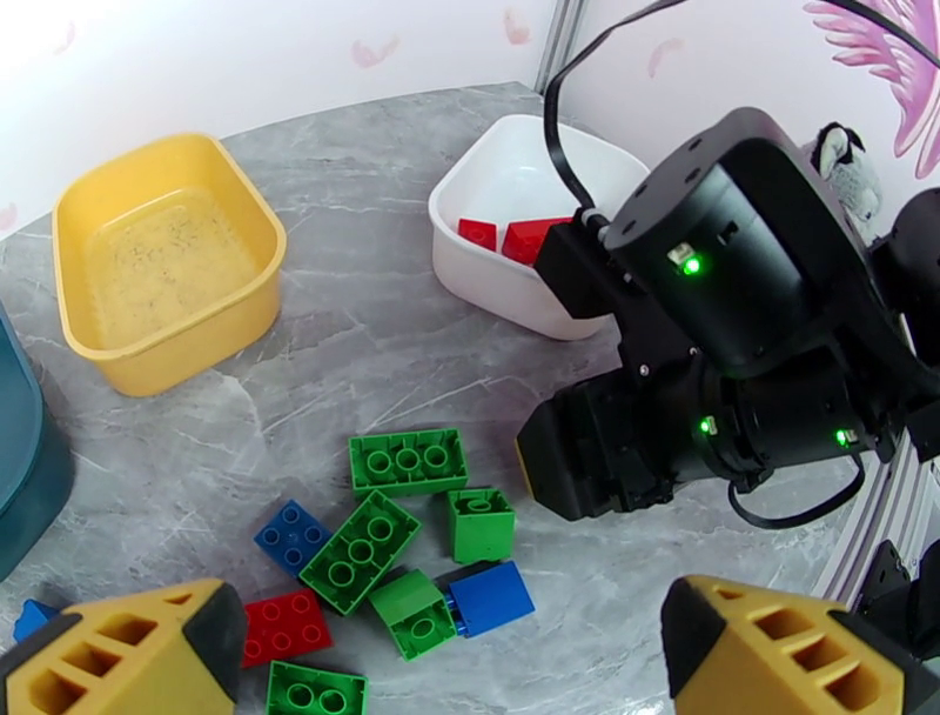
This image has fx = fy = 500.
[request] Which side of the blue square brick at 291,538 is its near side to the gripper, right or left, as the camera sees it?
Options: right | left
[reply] right
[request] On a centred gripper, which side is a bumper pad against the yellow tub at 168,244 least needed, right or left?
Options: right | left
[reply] right
